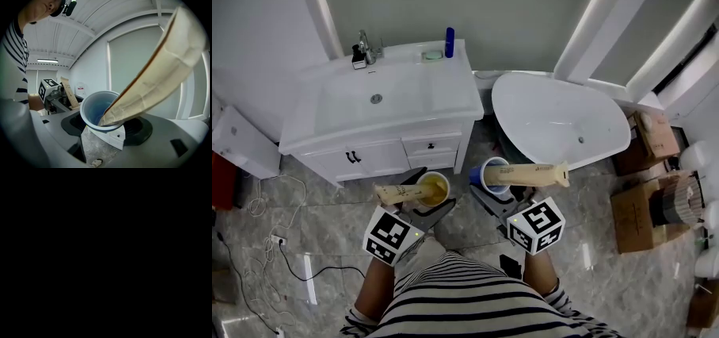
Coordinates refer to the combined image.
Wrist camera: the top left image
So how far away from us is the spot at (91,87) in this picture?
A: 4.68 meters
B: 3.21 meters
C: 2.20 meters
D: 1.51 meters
D
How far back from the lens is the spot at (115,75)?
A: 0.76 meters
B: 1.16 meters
B
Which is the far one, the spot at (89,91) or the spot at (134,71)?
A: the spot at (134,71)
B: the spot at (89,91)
B
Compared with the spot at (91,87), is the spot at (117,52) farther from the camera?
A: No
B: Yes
A
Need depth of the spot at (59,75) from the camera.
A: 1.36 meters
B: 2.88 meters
B
